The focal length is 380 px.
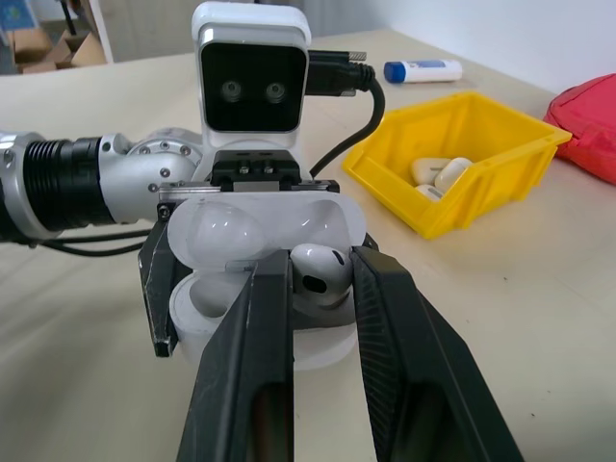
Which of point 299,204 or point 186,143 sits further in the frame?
point 186,143

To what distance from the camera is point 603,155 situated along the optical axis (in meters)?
0.43

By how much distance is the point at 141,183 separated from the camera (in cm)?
21.9

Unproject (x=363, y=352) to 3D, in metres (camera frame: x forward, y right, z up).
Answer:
(0.079, 0.013, -0.026)

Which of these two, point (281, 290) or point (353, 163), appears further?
point (353, 163)

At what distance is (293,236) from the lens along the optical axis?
0.11 meters

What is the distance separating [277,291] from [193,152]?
17.6 centimetres

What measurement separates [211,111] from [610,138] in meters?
0.48

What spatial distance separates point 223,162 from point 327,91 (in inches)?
2.16

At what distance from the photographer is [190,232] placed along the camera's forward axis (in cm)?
10.9

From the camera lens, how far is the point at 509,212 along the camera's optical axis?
39.4 cm

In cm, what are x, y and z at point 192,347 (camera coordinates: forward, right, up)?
(10.8, -3.1, -3.4)

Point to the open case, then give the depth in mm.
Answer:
(251, 279), 78 mm

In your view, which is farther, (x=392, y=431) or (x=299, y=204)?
(x=299, y=204)

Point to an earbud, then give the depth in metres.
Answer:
(320, 273), 0.095 metres

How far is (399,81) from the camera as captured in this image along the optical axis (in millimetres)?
653

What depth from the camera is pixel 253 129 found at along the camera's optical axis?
6.58 inches

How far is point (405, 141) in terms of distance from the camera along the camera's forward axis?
1.321 feet

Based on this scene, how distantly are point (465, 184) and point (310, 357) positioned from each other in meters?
0.24
